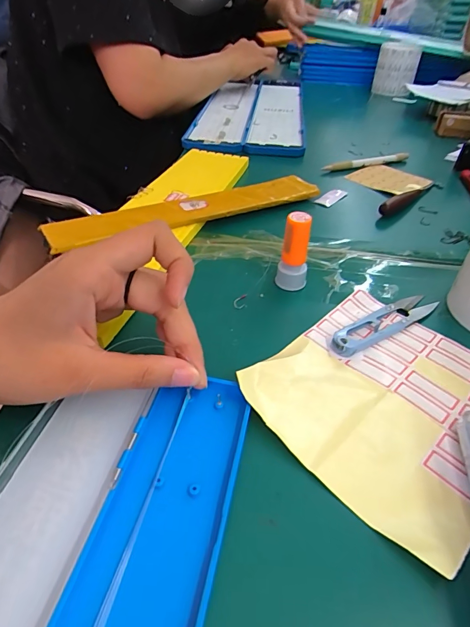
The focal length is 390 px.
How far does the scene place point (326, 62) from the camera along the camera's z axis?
1084 mm

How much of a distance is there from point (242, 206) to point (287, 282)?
13.4 cm

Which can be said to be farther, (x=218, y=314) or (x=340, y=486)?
(x=218, y=314)

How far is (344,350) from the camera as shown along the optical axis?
0.851ft

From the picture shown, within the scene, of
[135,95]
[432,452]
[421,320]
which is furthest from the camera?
[135,95]

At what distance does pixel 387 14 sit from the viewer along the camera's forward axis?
1664mm

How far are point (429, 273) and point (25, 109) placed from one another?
769mm

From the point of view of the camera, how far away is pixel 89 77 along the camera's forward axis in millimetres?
665

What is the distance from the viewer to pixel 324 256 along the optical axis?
350 millimetres

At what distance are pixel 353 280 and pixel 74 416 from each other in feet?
0.785

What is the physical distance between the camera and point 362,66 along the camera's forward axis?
1.083 metres

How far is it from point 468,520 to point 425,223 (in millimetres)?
314

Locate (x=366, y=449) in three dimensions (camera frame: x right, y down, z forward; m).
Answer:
(0.071, 0.073, 0.208)

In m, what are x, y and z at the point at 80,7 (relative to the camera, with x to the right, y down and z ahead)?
(-0.241, -0.476, 0.606)

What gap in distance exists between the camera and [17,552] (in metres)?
0.167

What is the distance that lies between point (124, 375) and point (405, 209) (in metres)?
0.369

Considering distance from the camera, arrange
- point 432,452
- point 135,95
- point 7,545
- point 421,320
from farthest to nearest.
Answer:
point 135,95, point 421,320, point 432,452, point 7,545

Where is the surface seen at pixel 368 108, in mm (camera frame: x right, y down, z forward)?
(304, -470, 890)

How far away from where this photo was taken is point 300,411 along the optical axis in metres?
0.220

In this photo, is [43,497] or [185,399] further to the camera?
[185,399]

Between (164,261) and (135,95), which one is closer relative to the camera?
(164,261)

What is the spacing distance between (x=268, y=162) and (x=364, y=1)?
179.1cm

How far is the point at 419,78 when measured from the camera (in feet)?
2.746
